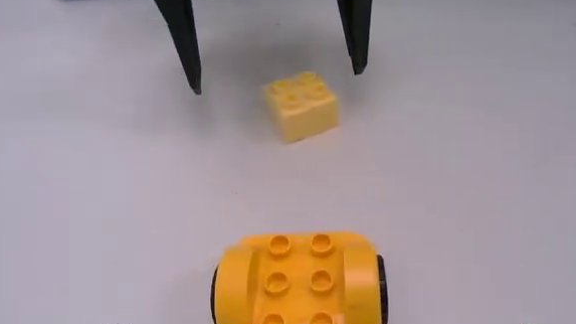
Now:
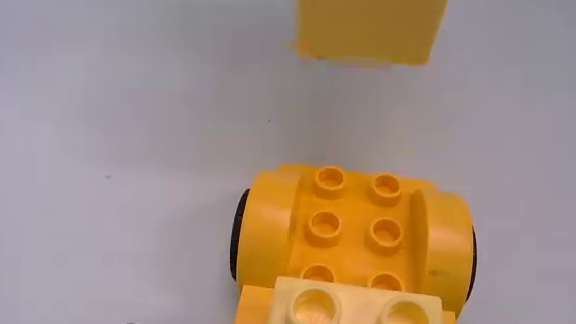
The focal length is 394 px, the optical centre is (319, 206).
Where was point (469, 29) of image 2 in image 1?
[402, 74]
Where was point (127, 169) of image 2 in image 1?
[133, 254]
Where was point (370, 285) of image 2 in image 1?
[309, 322]
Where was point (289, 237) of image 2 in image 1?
[248, 297]
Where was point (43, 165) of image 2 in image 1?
[71, 261]
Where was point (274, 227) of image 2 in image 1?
[236, 293]
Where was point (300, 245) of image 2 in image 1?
[260, 299]
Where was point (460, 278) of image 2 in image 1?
[372, 307]
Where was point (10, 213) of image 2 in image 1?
[53, 304]
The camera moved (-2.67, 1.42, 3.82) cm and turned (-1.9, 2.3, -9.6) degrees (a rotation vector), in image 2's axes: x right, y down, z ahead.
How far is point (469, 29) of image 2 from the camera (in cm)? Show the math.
Same point in image 1: (402, 74)
Lens distortion: small
With the camera's turn undone = (402, 74) rotated by (1.9, -2.3, 9.6) degrees = (408, 75)
Disparity in x = 408 - 469 = -61 px
Pixels from centre = 408 - 319 = 89 px
Depth = (focal length · move right - pixels from centre · move ahead) / disparity = (394 · (-2.67) - 89 · 3.82) / (-61) = (-1051.98 - 339.98) / (-61) = -1391.96 / (-61) = 22.8 cm
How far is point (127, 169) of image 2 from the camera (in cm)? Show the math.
Same point in image 1: (133, 254)
Lens distortion: small
With the camera's turn undone = (133, 254) rotated by (1.9, -2.3, 9.6) degrees = (109, 208)
Disparity in y = 208 - 169 = 39 px
Pixels from centre = 208 - 206 = 2 px
Depth = (focal length · move down - pixels from centre · move ahead) / disparity = (394 · 1.42 - 2 · 3.82) / 39 = (559.48 - 7.64) / 39 = 551.84 / 39 = 14.1 cm
